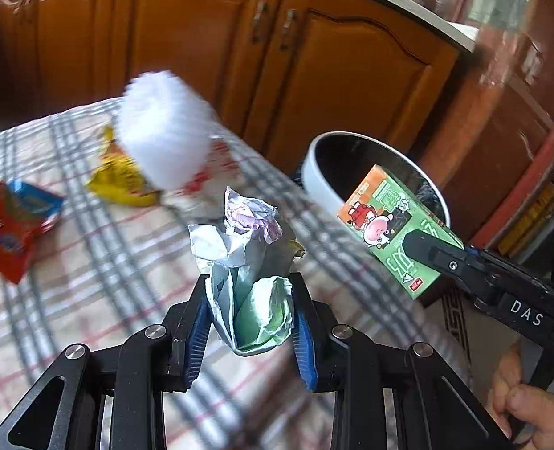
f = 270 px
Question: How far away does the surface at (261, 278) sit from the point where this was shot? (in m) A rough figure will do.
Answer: 0.11 metres.

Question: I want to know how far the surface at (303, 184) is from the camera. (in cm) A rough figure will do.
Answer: 31 centimetres.

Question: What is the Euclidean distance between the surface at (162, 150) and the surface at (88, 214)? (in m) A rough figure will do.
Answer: 0.10 metres.

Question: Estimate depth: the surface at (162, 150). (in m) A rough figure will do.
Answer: 0.15 metres.

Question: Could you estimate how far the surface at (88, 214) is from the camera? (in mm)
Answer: 186 millimetres.

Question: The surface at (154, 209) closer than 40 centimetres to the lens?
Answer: Yes.

